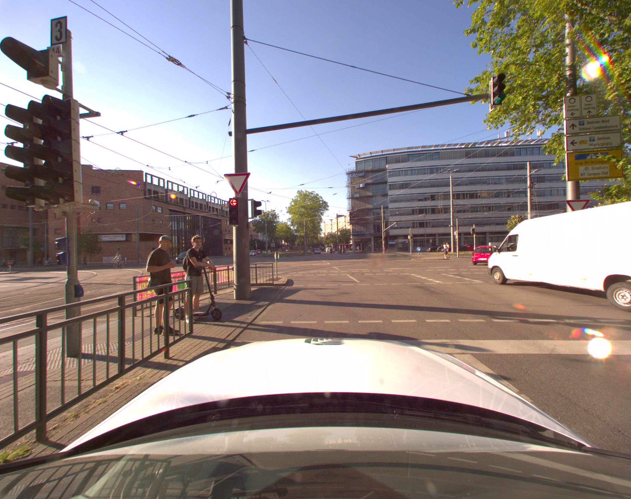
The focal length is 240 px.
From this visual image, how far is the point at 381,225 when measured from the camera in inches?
2433

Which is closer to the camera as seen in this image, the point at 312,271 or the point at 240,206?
the point at 240,206

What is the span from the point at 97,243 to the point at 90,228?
8094 mm

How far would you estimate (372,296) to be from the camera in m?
7.51

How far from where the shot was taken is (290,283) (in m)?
11.0

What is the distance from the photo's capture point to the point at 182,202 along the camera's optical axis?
67.1m

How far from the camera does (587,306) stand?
5876 millimetres

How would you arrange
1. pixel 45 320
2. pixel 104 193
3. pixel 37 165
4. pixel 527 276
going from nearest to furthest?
pixel 37 165, pixel 45 320, pixel 527 276, pixel 104 193

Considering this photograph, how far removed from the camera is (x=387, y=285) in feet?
32.3

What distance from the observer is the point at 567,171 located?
9.82 meters

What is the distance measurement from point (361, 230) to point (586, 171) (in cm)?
5236

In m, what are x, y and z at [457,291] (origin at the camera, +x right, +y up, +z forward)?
(4.84, -1.41, 8.04)

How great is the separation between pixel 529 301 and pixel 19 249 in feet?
289

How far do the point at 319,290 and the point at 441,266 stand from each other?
41.8 feet

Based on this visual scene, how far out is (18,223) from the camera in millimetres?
53158

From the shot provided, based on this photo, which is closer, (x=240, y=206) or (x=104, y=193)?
(x=240, y=206)

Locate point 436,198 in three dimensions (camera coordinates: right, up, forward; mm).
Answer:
(29645, 12214, 57776)

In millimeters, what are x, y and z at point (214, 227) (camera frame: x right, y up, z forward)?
(-31779, 6841, 76064)

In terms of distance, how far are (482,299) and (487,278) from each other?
212 inches

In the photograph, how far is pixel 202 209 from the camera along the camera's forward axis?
7553 cm

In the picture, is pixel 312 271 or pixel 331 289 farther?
pixel 312 271

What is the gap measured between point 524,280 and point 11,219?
84.3 metres

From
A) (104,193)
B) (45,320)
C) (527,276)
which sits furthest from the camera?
(104,193)
